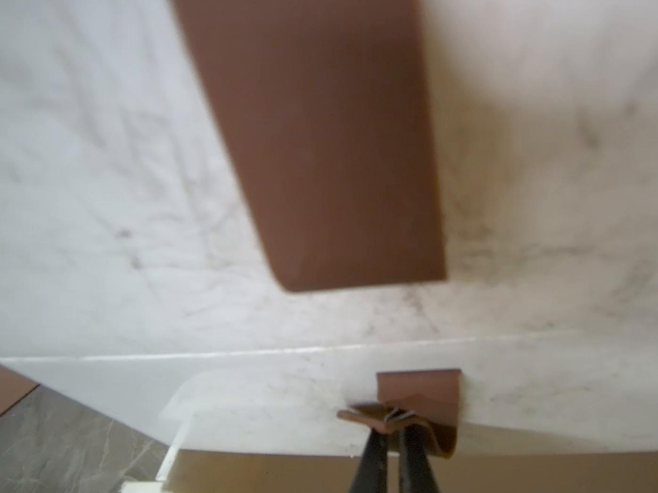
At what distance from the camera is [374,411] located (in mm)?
86

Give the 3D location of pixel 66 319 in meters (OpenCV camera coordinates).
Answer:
(-0.053, 0.014, 0.076)

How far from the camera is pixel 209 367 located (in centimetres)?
8.2

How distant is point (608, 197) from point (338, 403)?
0.076 meters

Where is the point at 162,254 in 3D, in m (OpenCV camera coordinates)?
(-0.026, 0.001, 0.056)

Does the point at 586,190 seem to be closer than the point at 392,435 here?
Yes

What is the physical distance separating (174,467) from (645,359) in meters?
0.161

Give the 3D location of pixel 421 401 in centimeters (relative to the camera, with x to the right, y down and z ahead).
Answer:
(2.4, 3.7, 7.7)

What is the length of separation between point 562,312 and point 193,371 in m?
0.083

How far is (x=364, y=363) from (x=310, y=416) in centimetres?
3.6

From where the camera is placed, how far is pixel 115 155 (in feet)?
0.154

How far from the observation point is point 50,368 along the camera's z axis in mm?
97

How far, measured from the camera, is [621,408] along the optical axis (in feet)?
0.222

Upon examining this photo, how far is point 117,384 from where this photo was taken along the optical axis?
98 mm

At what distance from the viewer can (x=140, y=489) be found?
137 mm

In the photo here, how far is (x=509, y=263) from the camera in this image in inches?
1.75

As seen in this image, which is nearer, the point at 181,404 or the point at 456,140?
the point at 456,140

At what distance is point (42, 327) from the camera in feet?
0.264

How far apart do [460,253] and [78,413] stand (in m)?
0.333

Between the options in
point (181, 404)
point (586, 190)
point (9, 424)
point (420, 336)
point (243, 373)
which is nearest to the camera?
point (586, 190)

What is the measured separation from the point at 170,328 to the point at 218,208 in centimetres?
3.4

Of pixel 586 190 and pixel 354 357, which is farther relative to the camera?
pixel 354 357

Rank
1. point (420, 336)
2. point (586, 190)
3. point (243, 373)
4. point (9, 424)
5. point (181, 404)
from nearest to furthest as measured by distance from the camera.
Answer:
point (586, 190) → point (420, 336) → point (243, 373) → point (181, 404) → point (9, 424)
